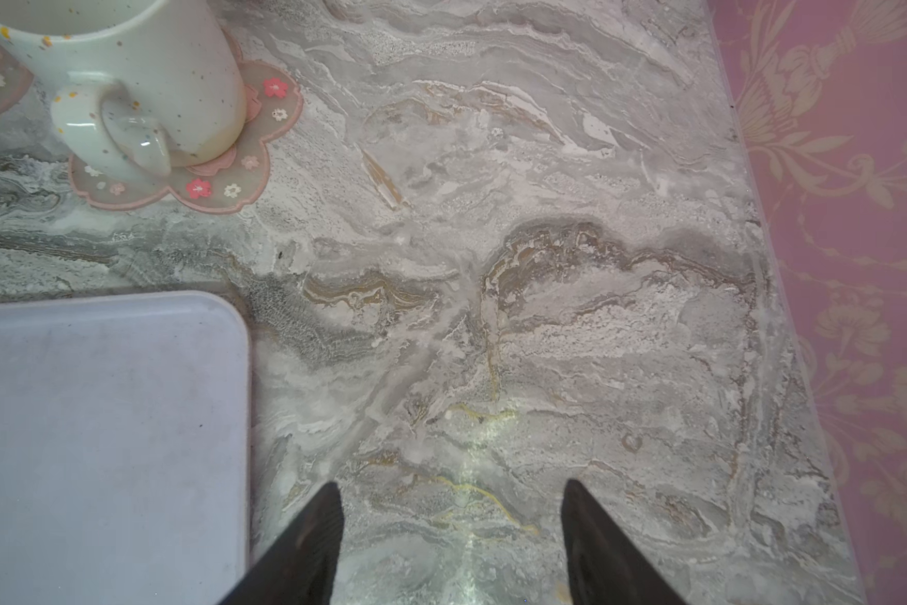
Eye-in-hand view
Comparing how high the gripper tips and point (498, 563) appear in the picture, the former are higher.
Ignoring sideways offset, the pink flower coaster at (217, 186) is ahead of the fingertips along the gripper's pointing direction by 18.4 centimeters.
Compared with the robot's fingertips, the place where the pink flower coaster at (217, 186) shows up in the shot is higher.
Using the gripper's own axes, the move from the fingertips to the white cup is 14.2 centimeters to the left, 10.7 centimeters up and 12.8 centimeters forward.
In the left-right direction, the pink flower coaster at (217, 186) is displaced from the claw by 15.4 centimeters to the left.
